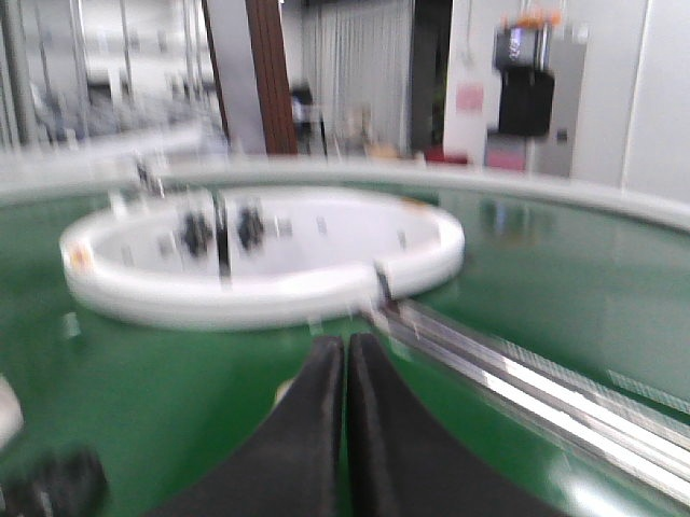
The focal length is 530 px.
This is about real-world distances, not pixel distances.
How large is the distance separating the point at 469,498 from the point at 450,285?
723 millimetres

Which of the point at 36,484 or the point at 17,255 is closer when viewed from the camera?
the point at 36,484

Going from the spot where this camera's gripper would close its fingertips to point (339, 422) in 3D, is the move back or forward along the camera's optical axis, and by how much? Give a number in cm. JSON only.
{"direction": "back", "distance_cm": 2.6}

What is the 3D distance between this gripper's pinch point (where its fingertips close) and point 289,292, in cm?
51.2

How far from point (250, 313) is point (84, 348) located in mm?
175

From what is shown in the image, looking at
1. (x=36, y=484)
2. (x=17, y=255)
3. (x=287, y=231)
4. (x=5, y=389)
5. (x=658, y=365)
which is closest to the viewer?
(x=36, y=484)

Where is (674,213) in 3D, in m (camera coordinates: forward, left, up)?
(1.108, -0.681, 0.057)

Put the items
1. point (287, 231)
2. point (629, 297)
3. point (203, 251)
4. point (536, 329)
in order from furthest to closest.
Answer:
point (287, 231)
point (203, 251)
point (629, 297)
point (536, 329)

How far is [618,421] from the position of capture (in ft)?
1.475

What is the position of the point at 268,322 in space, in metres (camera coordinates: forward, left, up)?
(0.621, 0.088, -0.095)

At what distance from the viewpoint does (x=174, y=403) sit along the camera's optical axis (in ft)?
1.543

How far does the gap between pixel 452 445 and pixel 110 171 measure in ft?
5.094

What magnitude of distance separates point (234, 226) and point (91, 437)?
0.713 meters

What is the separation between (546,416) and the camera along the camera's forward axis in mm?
458

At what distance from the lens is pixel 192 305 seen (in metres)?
0.611

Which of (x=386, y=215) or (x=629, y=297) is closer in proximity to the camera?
(x=629, y=297)

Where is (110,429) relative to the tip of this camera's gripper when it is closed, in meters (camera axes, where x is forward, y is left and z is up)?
(0.315, 0.189, -0.123)

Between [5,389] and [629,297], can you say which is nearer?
[5,389]

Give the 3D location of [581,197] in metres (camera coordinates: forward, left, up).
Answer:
(1.323, -0.586, 0.108)

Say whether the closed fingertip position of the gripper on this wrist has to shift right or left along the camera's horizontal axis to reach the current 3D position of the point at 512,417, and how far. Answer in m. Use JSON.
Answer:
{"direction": "right", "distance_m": 0.143}

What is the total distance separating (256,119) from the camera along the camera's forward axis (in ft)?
6.958

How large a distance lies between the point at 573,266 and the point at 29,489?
2.524ft

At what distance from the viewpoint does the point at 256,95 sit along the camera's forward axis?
205.9cm

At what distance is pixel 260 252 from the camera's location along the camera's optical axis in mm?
1148

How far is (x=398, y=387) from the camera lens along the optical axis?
0.302 feet

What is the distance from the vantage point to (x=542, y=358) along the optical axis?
56.1 cm

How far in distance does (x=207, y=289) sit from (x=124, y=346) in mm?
107
